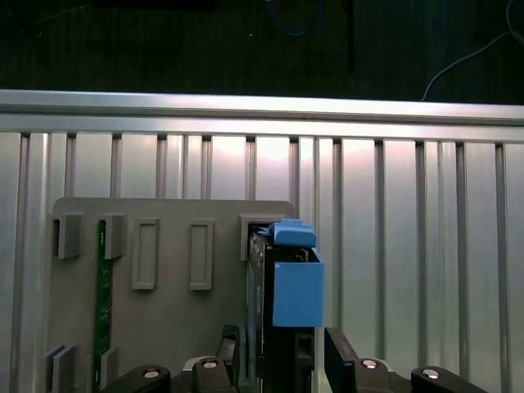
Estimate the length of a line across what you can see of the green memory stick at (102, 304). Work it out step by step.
Physical size ≈ 11.6 cm
Edges: (101, 373), (105, 224)
Apparent size = √((105 - 101)² + (373 - 224)²) = 149 px
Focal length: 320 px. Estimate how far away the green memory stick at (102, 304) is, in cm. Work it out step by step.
Distance = focal length × physical size / apparent size = 320 × 11.6 / 149 = 24.9 cm
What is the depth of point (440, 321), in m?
0.296
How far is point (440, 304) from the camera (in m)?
0.297
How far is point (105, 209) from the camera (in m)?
0.273
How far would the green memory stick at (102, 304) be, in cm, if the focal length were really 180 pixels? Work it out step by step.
Distance = focal length × physical size / apparent size = 180 × 11.6 / 149 = 14.0 cm
